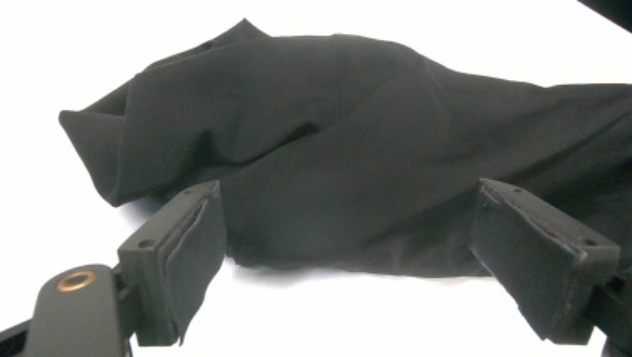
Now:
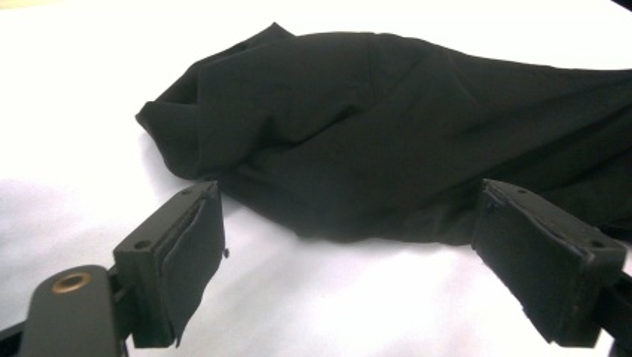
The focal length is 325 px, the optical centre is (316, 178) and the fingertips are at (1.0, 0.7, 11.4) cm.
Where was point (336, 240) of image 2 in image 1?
[283, 269]
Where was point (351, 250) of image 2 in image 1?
[307, 279]
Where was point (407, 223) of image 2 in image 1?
[370, 250]
